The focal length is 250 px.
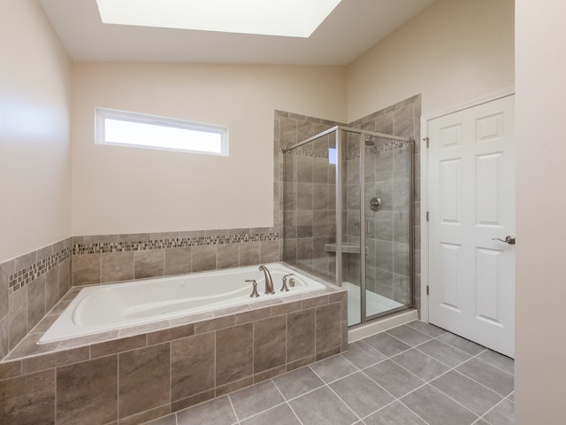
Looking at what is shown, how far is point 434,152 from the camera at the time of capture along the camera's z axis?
236cm

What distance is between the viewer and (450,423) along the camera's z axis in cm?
132

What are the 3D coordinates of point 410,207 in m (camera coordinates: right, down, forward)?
(1.34, -0.05, 2.58)

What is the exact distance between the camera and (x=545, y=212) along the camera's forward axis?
0.68 meters

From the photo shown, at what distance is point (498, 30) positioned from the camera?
189 centimetres

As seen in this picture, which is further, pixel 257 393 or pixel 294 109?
pixel 294 109

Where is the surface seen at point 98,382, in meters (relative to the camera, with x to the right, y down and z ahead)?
(-0.93, 0.86, 1.24)

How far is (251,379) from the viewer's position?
1.61m

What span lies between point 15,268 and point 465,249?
10.2ft

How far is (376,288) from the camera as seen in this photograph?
2557 mm

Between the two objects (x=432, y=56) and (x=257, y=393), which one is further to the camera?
(x=432, y=56)

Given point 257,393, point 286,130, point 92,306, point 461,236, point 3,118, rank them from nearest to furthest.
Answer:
point 3,118
point 257,393
point 92,306
point 461,236
point 286,130

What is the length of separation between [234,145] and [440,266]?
2.40m

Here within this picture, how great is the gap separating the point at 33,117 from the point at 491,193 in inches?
127

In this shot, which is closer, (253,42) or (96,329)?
(96,329)

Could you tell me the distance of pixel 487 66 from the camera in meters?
1.96

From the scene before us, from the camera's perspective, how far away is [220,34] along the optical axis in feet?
6.82

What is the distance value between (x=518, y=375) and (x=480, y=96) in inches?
82.8

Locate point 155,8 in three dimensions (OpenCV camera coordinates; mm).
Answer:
(-972, -1551, 1869)

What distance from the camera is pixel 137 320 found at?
1.46 metres

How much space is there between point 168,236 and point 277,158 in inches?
56.8

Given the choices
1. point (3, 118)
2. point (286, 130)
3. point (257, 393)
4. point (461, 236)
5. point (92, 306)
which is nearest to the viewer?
point (3, 118)

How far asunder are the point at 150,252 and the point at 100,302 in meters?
0.53
